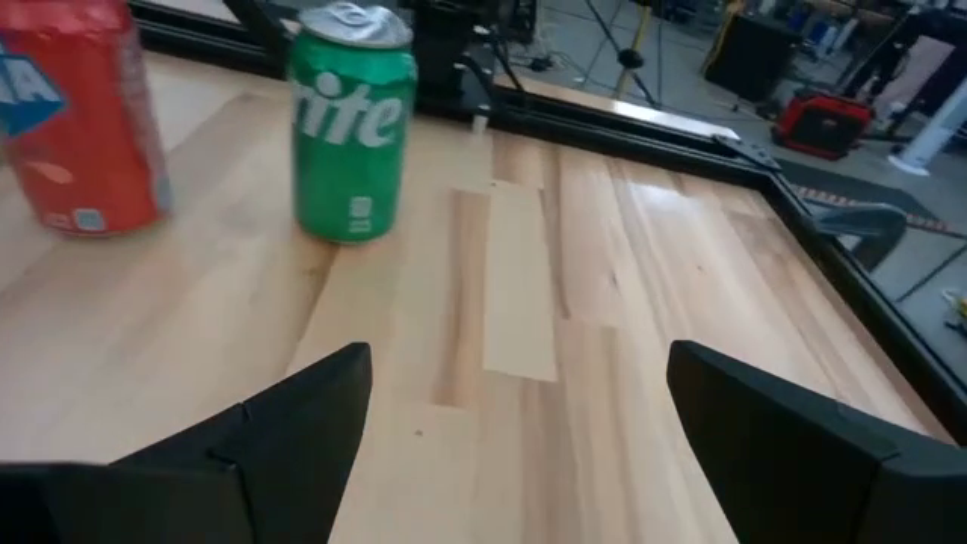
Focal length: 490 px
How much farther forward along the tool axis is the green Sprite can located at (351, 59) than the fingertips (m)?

0.159 m.

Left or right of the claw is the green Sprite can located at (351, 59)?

Left.

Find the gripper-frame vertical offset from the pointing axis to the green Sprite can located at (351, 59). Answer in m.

0.070 m up.

